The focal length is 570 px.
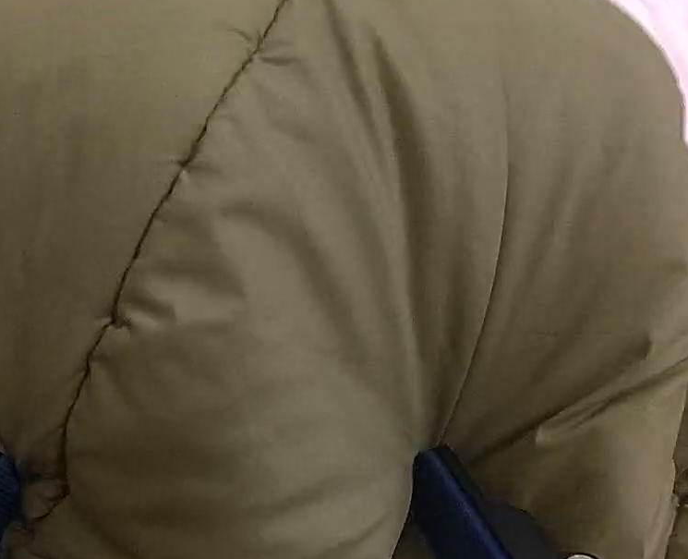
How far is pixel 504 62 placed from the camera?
0.304ft

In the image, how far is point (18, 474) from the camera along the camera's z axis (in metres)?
0.087

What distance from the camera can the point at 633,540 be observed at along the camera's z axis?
0.094 meters

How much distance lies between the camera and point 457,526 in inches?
3.63

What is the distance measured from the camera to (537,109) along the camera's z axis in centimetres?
9.4

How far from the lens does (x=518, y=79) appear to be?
9.3 cm
